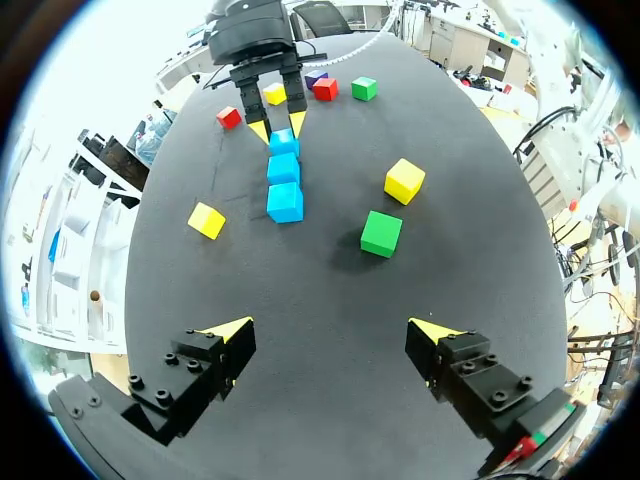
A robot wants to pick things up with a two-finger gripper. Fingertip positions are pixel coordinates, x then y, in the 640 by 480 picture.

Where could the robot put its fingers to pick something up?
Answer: [[348, 88], [381, 97]]

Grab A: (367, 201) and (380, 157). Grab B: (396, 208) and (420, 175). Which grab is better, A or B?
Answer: B

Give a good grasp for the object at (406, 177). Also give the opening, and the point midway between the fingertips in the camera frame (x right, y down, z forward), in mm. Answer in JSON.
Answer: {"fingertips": [[383, 173], [423, 201]], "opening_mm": 54, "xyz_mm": [79, -62, 211]}

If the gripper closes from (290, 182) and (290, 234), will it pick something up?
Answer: Yes

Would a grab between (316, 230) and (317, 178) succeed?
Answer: No

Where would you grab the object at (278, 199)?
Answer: [[263, 200], [316, 214]]

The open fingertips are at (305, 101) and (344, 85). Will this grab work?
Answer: Yes

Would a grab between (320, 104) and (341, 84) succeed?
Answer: Yes

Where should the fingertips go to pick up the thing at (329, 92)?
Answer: [[312, 103], [339, 84]]

